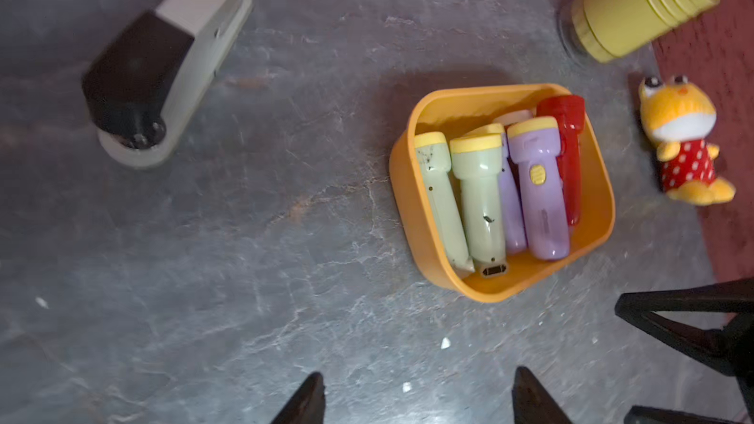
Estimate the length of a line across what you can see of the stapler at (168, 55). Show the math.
Physical size ≈ 6.0 cm
Endpoints: (124, 31), (211, 79)
Apparent size = √((211 - 124)² + (79 - 31)²) = 99 px
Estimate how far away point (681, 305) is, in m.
0.18
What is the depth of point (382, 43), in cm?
32.2
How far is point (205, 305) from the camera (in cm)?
20.9
